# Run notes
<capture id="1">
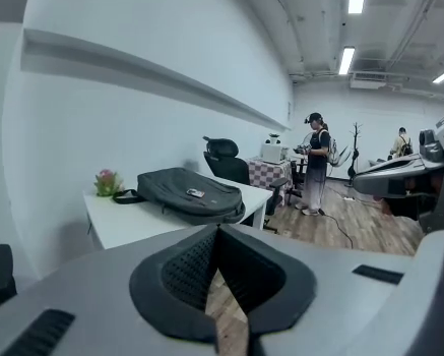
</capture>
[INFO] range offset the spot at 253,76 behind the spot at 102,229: 56.0 in
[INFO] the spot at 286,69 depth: 132.9 in
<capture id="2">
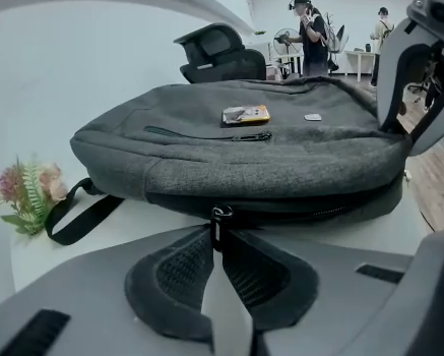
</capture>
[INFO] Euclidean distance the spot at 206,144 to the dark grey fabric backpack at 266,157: 2.8 in
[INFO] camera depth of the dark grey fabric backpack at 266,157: 4.2 in
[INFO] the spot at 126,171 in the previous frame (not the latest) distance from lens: 35.7 in
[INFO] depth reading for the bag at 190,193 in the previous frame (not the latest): 25.5 in
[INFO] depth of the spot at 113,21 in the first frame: 16.7 in
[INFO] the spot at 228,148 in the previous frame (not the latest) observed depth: 43.7 in
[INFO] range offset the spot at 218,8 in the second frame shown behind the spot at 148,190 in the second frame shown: 37.2 in
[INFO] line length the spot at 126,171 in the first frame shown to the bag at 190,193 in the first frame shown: 22.1 in
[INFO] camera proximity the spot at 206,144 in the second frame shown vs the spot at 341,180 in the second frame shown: the spot at 341,180 in the second frame shown
